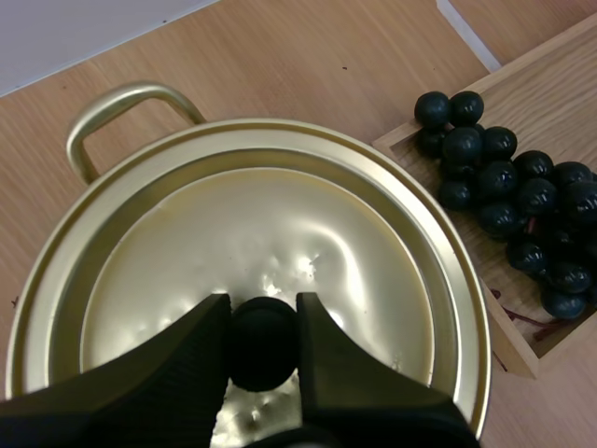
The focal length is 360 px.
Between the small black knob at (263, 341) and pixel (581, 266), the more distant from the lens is pixel (581, 266).
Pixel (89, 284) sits 5.4 in from the camera.
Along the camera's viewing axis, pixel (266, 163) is 6.1 in out.
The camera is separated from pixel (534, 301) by 8.7 in.
